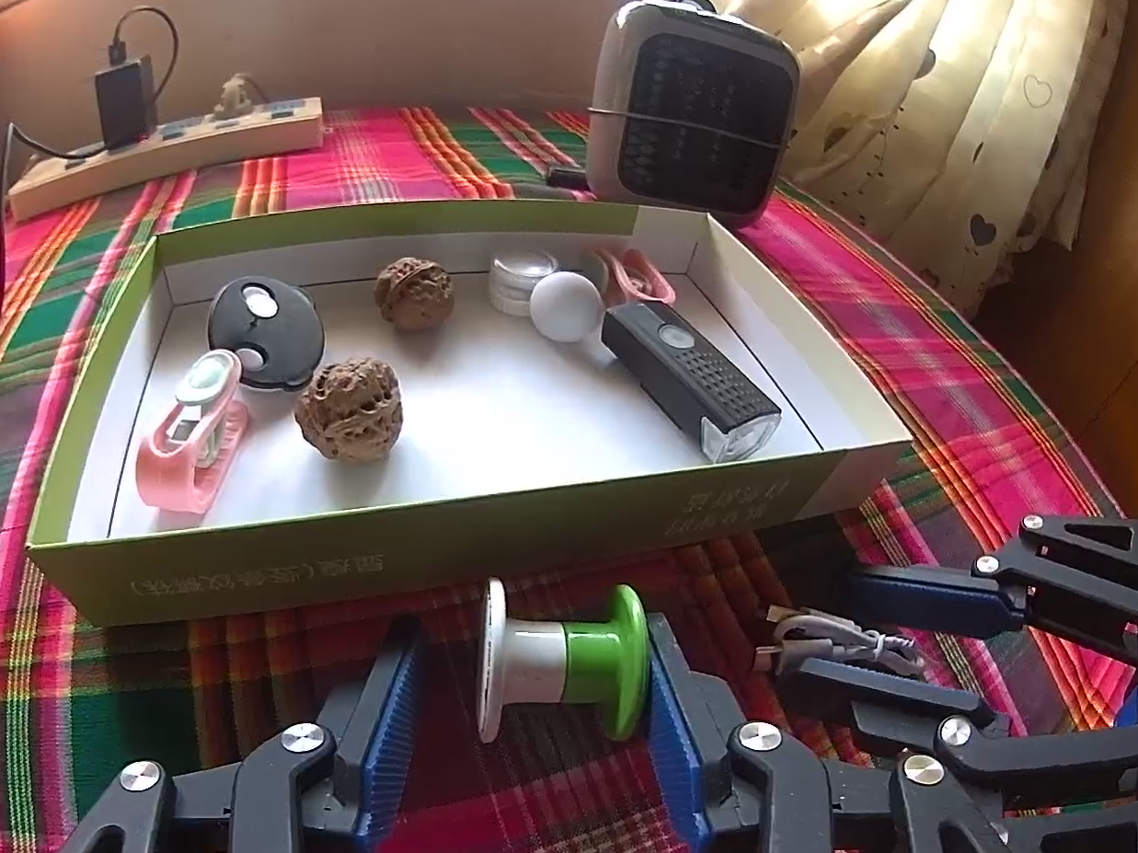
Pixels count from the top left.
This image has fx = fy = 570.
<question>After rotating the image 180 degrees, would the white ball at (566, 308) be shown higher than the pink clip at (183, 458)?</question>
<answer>no</answer>
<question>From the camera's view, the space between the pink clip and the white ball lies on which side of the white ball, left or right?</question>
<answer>left</answer>
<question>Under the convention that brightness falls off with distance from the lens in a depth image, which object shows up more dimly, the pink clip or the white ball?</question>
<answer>the white ball</answer>
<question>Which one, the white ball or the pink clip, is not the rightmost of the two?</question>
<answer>the pink clip</answer>
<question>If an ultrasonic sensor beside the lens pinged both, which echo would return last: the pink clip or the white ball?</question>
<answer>the white ball</answer>
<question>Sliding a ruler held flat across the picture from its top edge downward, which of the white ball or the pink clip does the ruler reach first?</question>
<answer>the white ball</answer>
